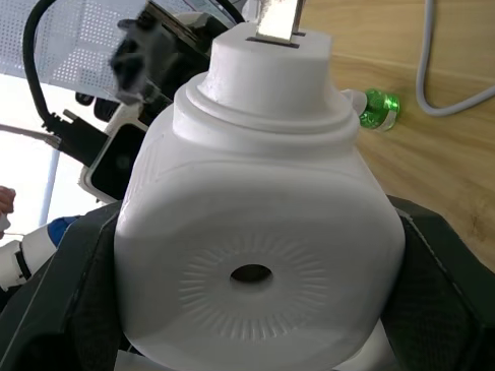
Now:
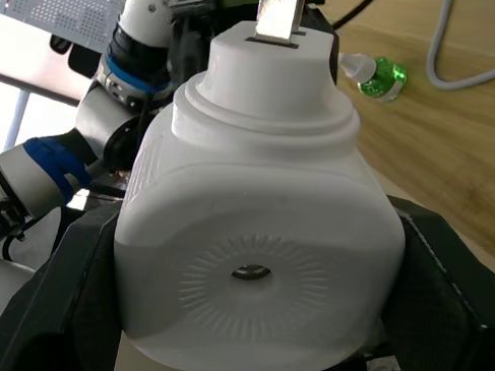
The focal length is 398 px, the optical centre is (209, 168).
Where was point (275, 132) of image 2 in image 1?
moved
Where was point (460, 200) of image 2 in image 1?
[465, 227]
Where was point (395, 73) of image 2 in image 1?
[388, 103]
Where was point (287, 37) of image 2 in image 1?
on the gripper
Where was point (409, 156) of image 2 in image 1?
[411, 184]
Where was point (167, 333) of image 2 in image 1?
on the gripper
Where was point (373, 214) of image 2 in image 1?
on the gripper
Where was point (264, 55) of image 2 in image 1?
on the gripper
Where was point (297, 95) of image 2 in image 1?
on the gripper
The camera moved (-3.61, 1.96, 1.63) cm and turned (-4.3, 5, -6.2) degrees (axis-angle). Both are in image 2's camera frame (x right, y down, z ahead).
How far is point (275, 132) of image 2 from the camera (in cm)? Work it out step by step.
Same point in image 1: it moved, so can't triangulate
Depth ≈ 7.0 cm
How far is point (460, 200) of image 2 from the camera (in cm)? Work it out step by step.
Same point in image 1: (465, 227)
Lens distortion: too large to triangulate
Depth ≈ 35.0 cm
